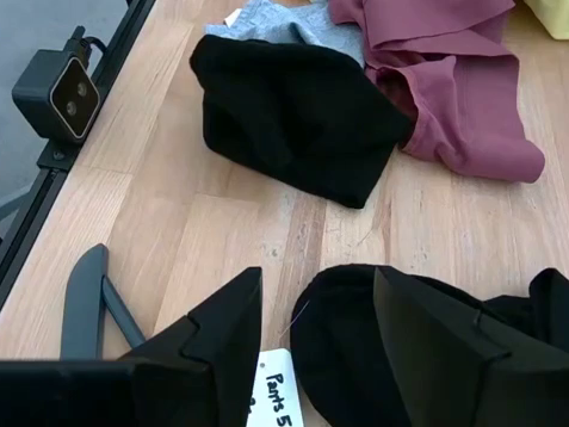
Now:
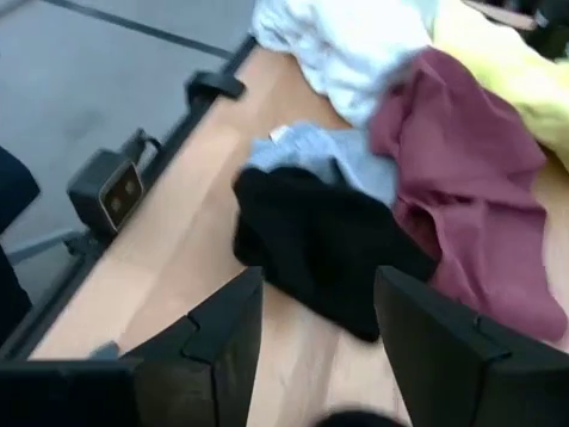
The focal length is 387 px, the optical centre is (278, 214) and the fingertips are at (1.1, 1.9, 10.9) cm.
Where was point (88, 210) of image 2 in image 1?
[44, 121]
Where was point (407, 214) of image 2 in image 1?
[378, 80]
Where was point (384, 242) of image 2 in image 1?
[360, 105]
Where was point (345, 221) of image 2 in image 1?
[316, 84]
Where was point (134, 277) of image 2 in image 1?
[108, 183]
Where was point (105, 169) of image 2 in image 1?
[49, 69]
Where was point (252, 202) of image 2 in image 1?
[218, 77]
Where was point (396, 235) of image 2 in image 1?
[370, 93]
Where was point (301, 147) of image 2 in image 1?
[258, 24]
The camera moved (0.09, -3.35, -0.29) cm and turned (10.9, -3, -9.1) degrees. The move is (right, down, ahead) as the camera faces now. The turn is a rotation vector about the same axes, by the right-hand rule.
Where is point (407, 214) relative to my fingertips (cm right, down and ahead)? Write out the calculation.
In image 1: (378, 80)
Lens distortion: small
Without the rotation = (378, 80) rotated by (-10.9, 3, 9.1) degrees = (409, 175)
Shift in y = 175 - 214 = -39 px
Pixels from centre = 175 - 214 = -39 px
Depth = (focal length * move down - pixels from centre * move ahead) / shift = (387 * (-3.35) - (-39) * (-0.29)) / (-39) = (-1296.45 - 11.31) / (-39) = -1307.76 / (-39) = 33.5 cm
Right of the camera = (x - centre x) * depth / focal length = (407 - 278) * 33.5 / 387 = 11.2 cm
Down from the camera = (y - centre y) * depth / focal length = (214 - 214) * 33.5 / 387 = 0.0 cm
Offset = (right, down, depth) - fingertips = (11.2, 0.0, 33.5) - (1.1, 1.9, 10.9) = (10.1, -1.9, 22.6) cm
Between the fingers? no
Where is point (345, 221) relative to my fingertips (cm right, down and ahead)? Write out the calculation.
In image 1: (316, 84)
Lens distortion: small
Without the rotation = (316, 84) rotated by (-10.9, 3, 9.1) degrees = (348, 170)
Shift in y = 170 - 221 = -51 px
Pixels from centre = 170 - 214 = -44 px
Depth = (focal length * move down - pixels from centre * move ahead) / shift = (387 * (-3.35) - (-44) * (-0.29)) / (-51) = (-1296.45 - 12.76) / (-51) = -1309.21 / (-51) = 25.7 cm
Right of the camera = (x - centre x) * depth / focal length = (345 - 278) * 25.7 / 387 = 4.4 cm
Down from the camera = (y - centre y) * depth / focal length = (221 - 214) * 25.7 / 387 = 0.5 cm
Offset = (right, down, depth) - fingertips = (4.4, 0.5, 25.7) - (1.1, 1.9, 10.9) = (3.3, -1.4, 14.8) cm
Between the fingers? no
